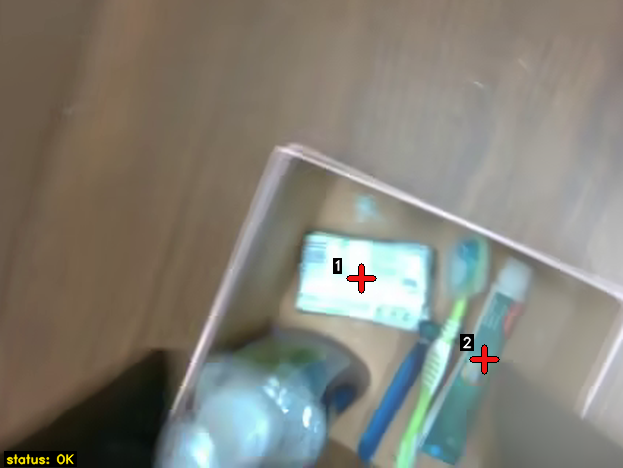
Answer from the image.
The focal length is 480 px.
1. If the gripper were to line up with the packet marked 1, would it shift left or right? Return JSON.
{"estimate": "right"}
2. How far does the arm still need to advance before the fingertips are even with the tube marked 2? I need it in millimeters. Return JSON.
{"estimate_mm": 158}
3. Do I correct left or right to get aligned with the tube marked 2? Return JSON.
{"estimate": "right"}
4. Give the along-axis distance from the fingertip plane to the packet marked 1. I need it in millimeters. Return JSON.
{"estimate_mm": 193}
